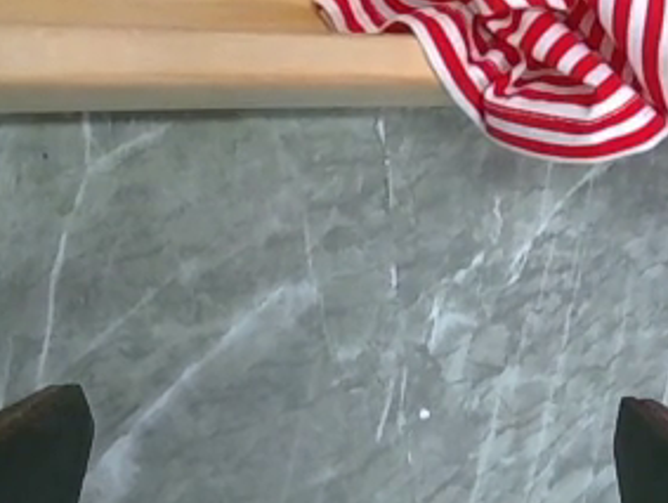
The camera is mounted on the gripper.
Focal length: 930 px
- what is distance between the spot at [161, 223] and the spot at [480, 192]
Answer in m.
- Around 0.134 metres.
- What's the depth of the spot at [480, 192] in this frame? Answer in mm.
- Around 374 millimetres.
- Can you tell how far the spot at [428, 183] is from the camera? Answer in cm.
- Around 36.1 centimetres.
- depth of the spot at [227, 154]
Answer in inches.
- Around 12.5 inches.
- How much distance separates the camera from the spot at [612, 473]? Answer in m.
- Around 0.412 metres.
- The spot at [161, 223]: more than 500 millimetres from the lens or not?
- No.
